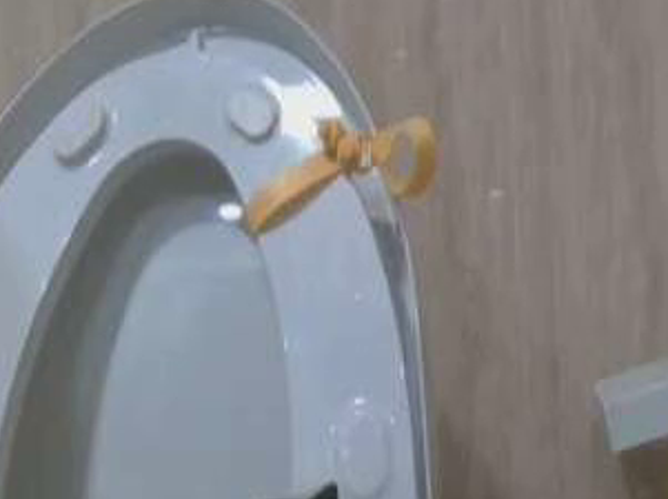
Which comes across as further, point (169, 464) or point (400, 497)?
point (169, 464)

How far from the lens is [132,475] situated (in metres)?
0.555

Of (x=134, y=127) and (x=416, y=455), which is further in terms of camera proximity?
(x=134, y=127)

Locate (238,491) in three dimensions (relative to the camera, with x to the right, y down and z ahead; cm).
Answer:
(-6.5, 13.0, 53.2)

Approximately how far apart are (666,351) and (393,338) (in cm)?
39.8

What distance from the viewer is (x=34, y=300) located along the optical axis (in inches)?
21.60

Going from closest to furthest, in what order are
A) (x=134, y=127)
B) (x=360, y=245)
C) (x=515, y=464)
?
(x=360, y=245)
(x=134, y=127)
(x=515, y=464)

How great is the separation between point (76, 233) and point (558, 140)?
0.474 m

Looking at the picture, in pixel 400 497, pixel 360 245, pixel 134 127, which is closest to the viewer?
pixel 400 497

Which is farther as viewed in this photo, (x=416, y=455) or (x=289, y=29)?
(x=289, y=29)

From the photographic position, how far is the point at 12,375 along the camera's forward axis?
534 millimetres

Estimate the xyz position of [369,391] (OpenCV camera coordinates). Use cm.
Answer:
(2.4, 6.8, 46.2)

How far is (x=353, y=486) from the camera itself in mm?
445

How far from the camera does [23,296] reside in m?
0.552

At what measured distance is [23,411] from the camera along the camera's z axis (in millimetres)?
536

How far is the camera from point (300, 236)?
1.670ft

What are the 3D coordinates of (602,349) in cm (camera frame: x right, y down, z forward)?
(28.5, 8.0, 72.7)

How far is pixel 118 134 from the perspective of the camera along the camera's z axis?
1.901ft

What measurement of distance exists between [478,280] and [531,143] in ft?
0.419

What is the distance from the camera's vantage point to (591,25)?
0.764 meters

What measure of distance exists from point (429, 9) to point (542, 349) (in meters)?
0.311

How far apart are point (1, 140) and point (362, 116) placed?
0.275m

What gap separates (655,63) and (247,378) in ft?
1.666
